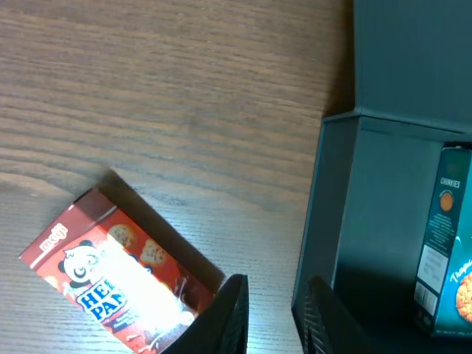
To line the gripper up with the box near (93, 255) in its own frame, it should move 133 mm left and 83 mm down.
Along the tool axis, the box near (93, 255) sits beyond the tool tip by 115 mm.
